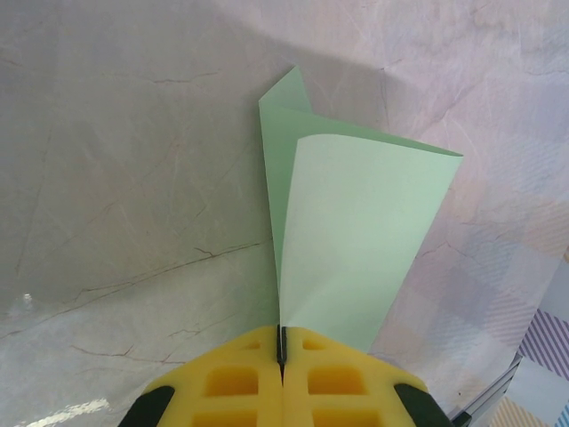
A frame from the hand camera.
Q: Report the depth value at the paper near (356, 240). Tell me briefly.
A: Somewhere near 4.8 in.
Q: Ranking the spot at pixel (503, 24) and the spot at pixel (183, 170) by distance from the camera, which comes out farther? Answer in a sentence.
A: The spot at pixel (503, 24) is the more distant one.
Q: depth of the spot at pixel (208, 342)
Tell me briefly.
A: Somewhere near 5.0 in.
